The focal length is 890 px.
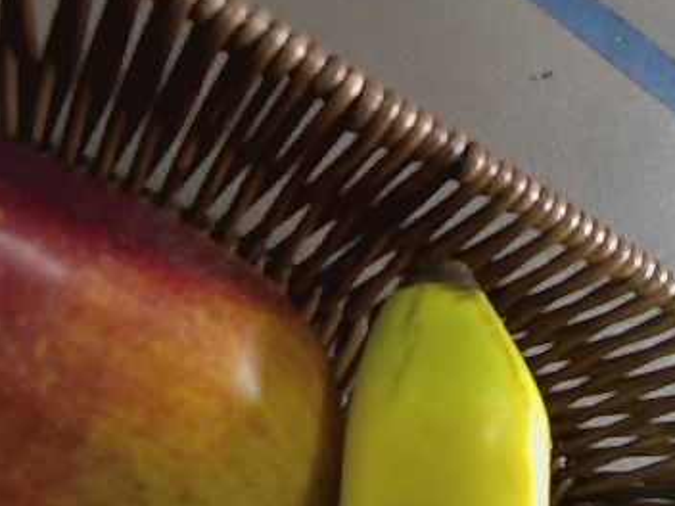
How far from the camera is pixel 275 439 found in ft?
0.414

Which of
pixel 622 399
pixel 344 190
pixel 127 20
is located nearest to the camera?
pixel 127 20

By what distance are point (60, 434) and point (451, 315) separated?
0.174ft

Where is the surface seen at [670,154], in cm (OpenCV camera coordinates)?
(8.0, -2.4, 20.6)

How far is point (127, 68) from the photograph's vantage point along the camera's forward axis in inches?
5.64

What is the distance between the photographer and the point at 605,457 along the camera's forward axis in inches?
7.49

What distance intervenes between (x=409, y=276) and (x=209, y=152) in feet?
0.150

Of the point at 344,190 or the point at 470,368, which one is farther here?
the point at 344,190

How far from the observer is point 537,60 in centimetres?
19.4

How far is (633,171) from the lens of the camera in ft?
0.668

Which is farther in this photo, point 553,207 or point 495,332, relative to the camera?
point 553,207

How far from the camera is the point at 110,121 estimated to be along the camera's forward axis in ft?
0.498

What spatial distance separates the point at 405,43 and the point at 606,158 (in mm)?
56

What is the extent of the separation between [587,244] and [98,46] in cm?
8.7

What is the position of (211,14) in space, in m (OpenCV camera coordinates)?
(-0.018, -0.035, 0.131)

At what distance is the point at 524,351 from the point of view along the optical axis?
0.179m

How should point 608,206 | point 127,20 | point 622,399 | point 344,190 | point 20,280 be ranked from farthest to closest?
point 608,206, point 622,399, point 344,190, point 127,20, point 20,280

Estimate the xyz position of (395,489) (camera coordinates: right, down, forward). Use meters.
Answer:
(0.008, 0.030, 0.115)

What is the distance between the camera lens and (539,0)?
192mm

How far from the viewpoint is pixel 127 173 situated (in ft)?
0.523

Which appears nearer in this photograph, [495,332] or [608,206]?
[495,332]

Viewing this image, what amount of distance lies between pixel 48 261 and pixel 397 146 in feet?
0.186
